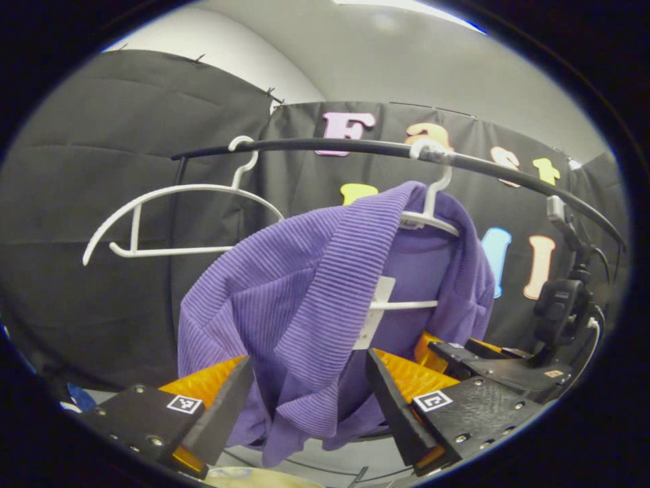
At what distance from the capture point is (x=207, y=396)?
65 millimetres

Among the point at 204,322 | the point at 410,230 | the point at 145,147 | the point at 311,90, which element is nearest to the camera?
the point at 204,322

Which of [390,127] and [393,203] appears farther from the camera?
[390,127]

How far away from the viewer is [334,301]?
0.131 metres

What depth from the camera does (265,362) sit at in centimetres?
15.6

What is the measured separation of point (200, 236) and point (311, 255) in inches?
35.14

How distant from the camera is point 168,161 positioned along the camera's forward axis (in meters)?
0.671

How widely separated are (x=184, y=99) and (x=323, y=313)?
117.5cm

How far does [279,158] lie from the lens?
98.4 cm

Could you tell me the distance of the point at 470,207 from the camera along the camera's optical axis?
73.6 centimetres

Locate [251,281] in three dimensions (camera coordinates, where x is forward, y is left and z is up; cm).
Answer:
(14.4, 5.1, -3.0)

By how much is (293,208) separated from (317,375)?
0.909m

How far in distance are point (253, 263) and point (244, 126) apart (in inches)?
46.64

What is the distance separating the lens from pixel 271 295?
14.9 cm

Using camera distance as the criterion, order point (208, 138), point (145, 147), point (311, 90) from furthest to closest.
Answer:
point (311, 90), point (208, 138), point (145, 147)

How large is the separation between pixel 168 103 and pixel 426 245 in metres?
1.144

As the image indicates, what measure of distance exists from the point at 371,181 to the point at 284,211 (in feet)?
1.387

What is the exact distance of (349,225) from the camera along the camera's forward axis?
0.146m

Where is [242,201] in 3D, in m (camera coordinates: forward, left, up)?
(1.005, 0.411, 0.243)

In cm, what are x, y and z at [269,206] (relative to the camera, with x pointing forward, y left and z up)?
(39.3, 10.5, 8.1)

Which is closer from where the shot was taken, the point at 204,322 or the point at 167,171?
the point at 204,322

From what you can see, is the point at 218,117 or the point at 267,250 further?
the point at 218,117

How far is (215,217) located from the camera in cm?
90.6
